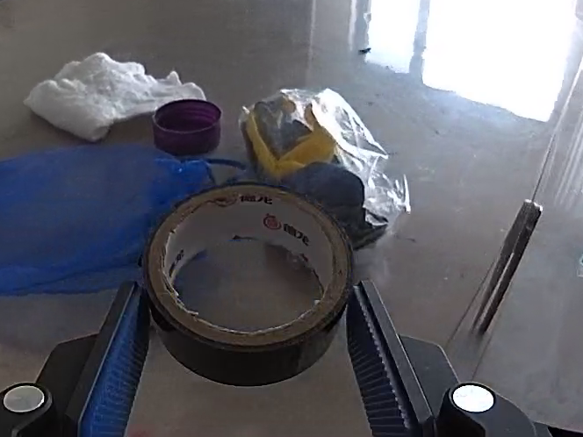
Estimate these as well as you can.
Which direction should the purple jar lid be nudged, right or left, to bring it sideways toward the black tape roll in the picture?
right
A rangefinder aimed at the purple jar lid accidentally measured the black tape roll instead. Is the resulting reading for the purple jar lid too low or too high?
too low
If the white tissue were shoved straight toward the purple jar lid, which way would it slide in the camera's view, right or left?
right
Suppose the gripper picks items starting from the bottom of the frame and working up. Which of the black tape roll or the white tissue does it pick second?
the white tissue
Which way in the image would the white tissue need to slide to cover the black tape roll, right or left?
right
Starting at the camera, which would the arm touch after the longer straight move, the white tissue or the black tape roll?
the white tissue
